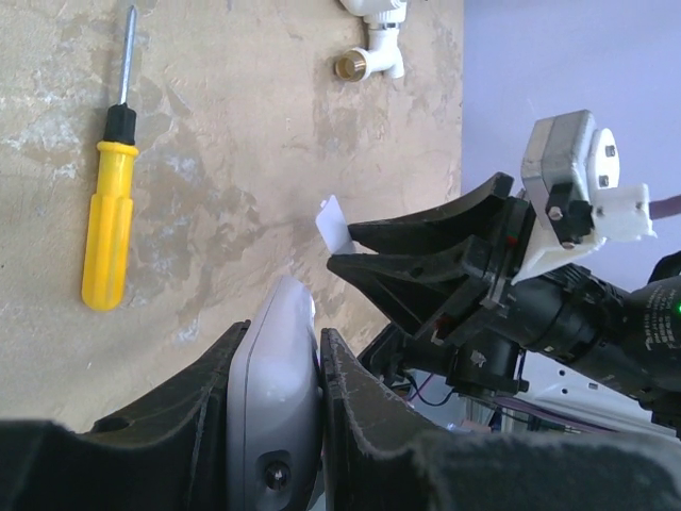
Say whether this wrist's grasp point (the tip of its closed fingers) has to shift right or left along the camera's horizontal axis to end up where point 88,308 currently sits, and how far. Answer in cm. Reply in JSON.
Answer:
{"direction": "left", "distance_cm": 10.9}

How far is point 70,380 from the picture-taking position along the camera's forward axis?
0.714 ft

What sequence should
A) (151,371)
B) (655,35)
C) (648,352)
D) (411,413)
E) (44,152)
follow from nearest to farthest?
(411,413) → (44,152) → (648,352) → (151,371) → (655,35)

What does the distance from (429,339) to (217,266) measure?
1.095ft

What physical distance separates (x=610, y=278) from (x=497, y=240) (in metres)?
0.581

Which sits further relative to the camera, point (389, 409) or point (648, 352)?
point (648, 352)

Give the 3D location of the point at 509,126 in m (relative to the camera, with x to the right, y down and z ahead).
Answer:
(0.257, -0.198, 0.717)

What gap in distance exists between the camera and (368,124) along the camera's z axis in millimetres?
448

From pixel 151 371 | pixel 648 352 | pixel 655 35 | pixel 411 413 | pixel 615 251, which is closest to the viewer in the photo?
pixel 411 413

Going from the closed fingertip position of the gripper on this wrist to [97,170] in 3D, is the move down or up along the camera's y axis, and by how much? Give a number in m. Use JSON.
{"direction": "up", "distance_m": 0.067}

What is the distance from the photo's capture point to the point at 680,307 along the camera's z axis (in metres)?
0.210

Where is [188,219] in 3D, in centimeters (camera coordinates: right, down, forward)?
(-9.2, -2.1, 27.0)

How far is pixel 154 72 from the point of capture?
0.238 meters

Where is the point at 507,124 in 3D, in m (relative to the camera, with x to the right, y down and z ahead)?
(0.254, -0.202, 0.718)

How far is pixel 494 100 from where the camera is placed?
71.5 cm

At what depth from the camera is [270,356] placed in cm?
10.0

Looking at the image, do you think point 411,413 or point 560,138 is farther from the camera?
point 560,138

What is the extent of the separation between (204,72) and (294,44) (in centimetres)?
9.5

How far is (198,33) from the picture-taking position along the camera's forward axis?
26.0 cm

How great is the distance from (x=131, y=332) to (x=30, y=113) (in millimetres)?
120

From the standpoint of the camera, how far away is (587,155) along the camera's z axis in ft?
0.656

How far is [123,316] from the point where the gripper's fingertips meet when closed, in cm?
13.7

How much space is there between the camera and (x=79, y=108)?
20.5 centimetres

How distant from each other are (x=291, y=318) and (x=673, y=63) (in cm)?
68.8

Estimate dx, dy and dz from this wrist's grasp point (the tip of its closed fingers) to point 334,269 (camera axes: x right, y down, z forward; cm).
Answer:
(1.3, -1.5, 17.6)

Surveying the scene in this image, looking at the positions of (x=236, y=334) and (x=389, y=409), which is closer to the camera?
(x=389, y=409)

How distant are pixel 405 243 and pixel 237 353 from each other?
22.6 cm
